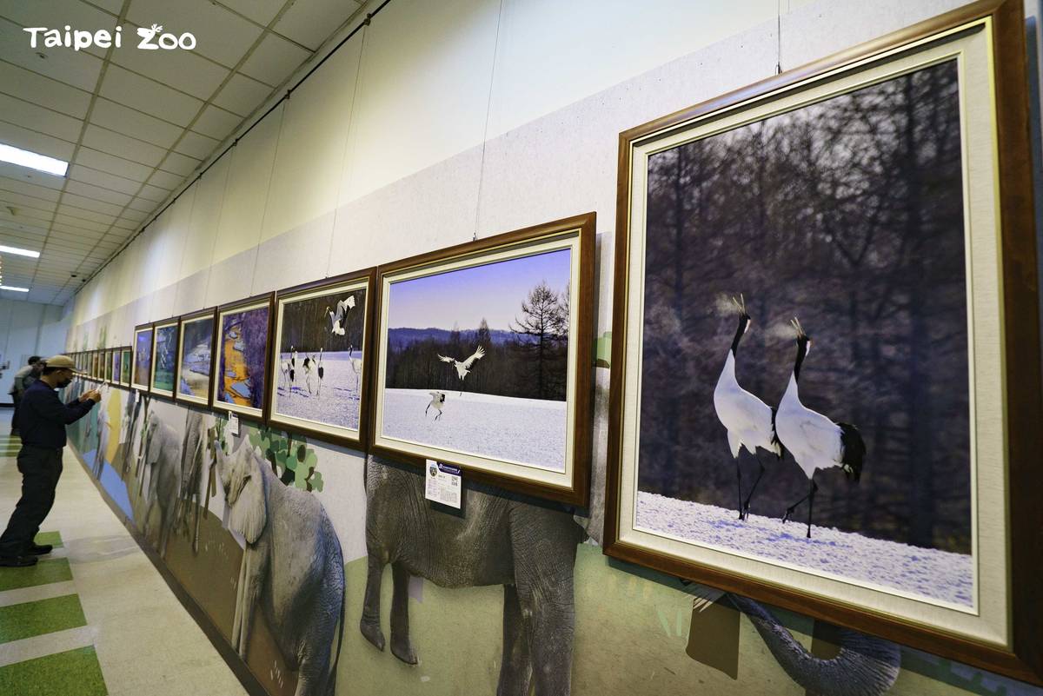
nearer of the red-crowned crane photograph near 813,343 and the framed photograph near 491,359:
red-crowned crane photograph
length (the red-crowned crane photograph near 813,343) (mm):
761
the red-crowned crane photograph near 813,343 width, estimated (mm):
526
